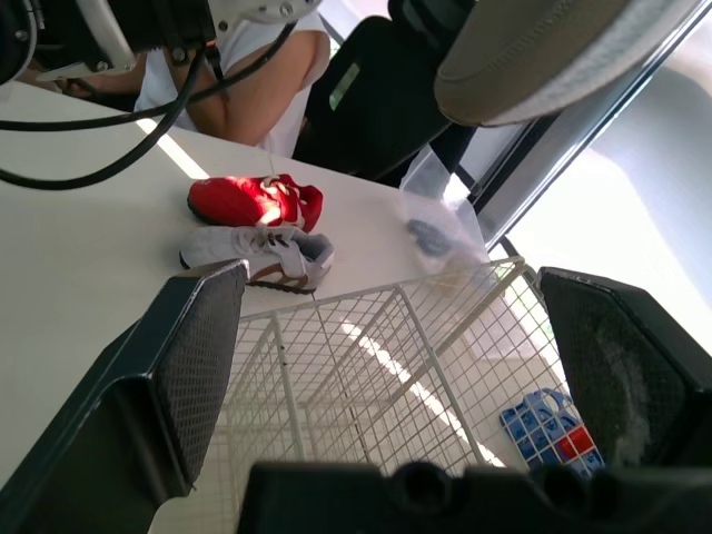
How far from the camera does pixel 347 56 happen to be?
1112mm

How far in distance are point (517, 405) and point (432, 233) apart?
30.9 cm

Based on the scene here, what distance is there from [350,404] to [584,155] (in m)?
1.025

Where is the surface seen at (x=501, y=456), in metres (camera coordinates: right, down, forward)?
(0.163, 0.220, 0.490)

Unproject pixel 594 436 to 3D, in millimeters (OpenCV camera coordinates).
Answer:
(43, 31, 77)

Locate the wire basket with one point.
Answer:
[358,372]

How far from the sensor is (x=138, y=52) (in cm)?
22.1

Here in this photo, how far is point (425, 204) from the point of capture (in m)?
0.748

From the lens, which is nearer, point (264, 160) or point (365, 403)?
point (365, 403)

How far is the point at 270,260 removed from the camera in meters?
0.469

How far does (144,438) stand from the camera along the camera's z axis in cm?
6.3

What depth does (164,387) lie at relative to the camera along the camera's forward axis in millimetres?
61

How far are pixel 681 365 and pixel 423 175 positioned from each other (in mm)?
713

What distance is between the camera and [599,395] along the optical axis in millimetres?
76

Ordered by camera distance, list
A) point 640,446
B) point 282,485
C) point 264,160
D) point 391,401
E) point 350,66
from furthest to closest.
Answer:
point 350,66
point 264,160
point 391,401
point 640,446
point 282,485

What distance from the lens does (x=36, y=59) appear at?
192 millimetres

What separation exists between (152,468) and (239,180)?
49.5 centimetres

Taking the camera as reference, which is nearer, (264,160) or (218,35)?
(218,35)
